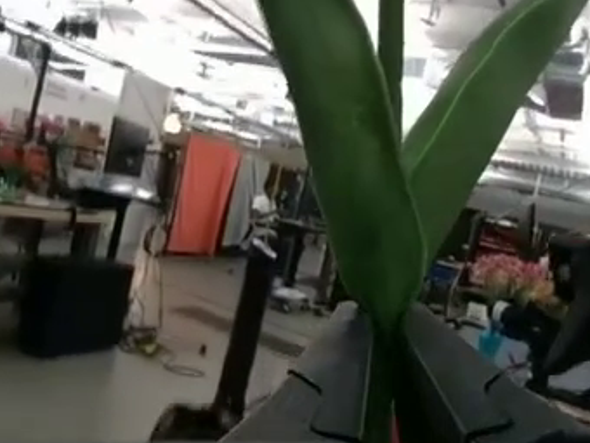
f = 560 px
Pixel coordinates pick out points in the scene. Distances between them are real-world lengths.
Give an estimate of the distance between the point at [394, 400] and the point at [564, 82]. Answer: 5.61 m
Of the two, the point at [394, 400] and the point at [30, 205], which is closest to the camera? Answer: the point at [394, 400]
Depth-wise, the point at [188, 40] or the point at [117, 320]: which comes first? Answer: the point at [117, 320]
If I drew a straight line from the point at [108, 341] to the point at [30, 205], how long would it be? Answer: 0.95 m
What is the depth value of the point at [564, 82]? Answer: 4.98 m
